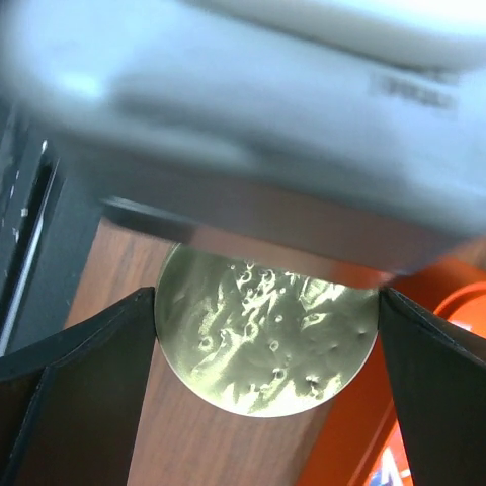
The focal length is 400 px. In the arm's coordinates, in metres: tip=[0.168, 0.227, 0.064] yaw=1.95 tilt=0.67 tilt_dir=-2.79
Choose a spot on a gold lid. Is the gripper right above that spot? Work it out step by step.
Gold lid: pixel (261, 341)
Where the gripper would land: (267, 297)
Offset right in the image ≈ -0.002 m
Offset up in the image ≈ -0.014 m
Image right, in the arm's axes = (cos(yaw), sin(yaw)) = (cos(1.95), sin(1.95)) = (-0.370, 0.929)
Image up, in the arm's axes = (-sin(yaw), cos(yaw)) = (-0.929, -0.370)
Move = offset right × image right + offset up × image up = -0.002 × (-0.370, 0.929) + (-0.014) × (-0.929, -0.370) = (0.014, 0.003) m
Goal = tip + move = (0.168, 0.227) + (0.014, 0.003) = (0.182, 0.230) m
Distance to move = √(0.014² + 0.003²) = 0.014 m
Lined up (within 0.02 m)? 0.014 < 0.02, so yes
